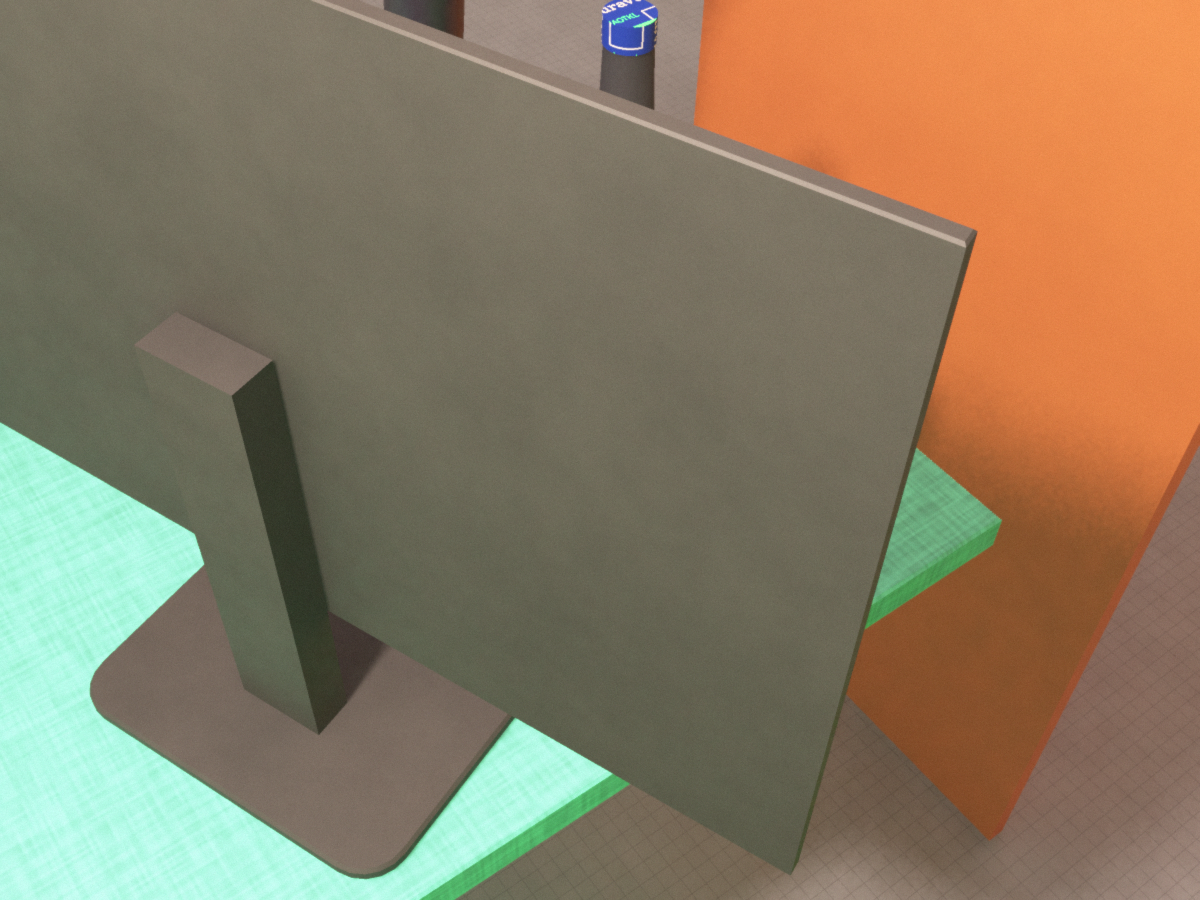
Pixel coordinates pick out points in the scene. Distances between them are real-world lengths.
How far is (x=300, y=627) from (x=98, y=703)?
163 millimetres

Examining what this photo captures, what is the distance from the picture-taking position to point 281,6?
1.420ft

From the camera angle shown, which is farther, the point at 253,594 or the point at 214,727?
the point at 214,727

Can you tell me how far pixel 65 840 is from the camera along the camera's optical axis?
0.727 metres

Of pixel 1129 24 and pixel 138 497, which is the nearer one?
pixel 138 497

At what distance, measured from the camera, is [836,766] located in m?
1.530

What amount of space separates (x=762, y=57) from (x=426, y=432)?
77.8 cm

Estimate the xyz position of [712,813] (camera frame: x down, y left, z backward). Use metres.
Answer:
(0.166, -0.051, -0.622)

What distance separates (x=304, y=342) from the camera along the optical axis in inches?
21.85

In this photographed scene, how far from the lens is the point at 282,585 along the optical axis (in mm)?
659

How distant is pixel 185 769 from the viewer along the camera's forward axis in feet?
2.458

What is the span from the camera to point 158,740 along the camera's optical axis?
2.483ft

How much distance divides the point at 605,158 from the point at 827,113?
82.5cm

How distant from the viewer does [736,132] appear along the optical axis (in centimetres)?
129.3

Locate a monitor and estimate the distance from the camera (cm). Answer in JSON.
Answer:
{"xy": [457, 409], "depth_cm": 52.5}

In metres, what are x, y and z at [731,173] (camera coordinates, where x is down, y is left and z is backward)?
(-0.076, -0.036, -0.376)

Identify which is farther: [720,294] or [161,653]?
[161,653]

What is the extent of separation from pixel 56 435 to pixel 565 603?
0.352 m
